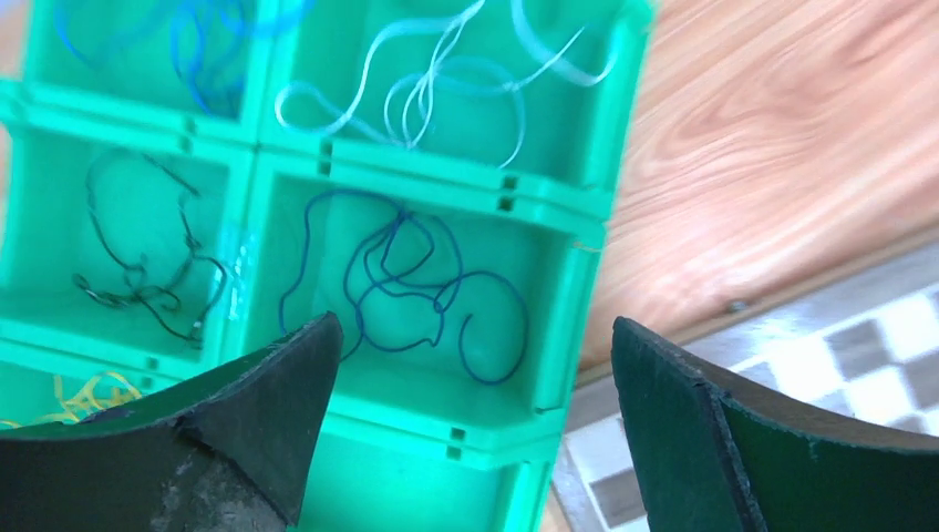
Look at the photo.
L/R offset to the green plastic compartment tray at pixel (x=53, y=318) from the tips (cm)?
left 23.2 cm
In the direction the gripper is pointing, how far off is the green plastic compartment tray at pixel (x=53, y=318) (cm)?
6.1 cm
